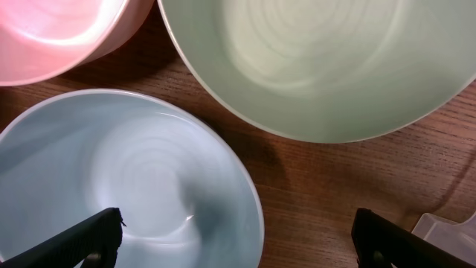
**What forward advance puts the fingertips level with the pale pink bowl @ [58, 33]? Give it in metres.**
around 0.066 metres

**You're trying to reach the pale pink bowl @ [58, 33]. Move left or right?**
left

